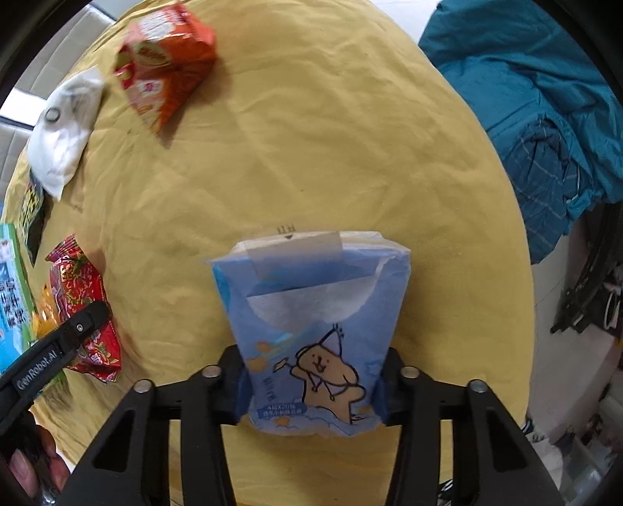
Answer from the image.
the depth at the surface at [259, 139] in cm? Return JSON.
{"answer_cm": 11.7}
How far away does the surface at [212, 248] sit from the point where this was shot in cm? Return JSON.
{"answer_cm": 12.4}
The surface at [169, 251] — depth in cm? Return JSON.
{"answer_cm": 12.8}
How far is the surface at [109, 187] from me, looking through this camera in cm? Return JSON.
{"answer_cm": 13.2}
